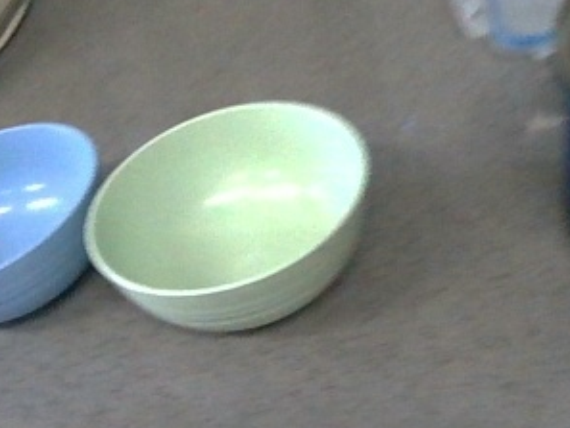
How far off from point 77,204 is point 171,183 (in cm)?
5.2

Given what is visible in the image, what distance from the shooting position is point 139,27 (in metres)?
0.65

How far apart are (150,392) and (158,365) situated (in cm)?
1.6

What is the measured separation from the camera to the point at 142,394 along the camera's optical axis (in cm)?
34.7

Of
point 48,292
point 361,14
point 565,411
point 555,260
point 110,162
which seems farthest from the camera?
point 361,14

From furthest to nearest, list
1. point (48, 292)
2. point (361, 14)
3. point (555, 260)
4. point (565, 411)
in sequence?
point (361, 14), point (48, 292), point (555, 260), point (565, 411)

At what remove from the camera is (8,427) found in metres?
0.35

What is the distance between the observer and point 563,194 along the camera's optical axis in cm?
38.0

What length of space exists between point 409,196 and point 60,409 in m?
0.21

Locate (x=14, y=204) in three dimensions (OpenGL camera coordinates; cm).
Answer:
(-16.3, 0.6, -45.6)

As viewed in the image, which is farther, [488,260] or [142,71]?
[142,71]

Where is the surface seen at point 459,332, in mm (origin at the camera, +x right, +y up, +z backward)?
(75, -52, -331)

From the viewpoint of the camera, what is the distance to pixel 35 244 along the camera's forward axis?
1.183ft

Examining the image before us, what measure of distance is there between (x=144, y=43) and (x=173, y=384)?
1.179ft

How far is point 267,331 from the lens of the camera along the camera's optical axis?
358mm

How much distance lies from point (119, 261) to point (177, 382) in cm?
6.3

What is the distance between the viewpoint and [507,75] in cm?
46.8

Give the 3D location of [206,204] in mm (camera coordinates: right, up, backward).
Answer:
(-42, 5, -410)

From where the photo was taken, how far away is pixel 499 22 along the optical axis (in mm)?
481

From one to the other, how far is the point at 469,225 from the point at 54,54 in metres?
0.42

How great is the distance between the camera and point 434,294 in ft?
1.15

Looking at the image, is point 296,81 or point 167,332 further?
point 296,81

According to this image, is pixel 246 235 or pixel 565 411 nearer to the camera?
pixel 565 411
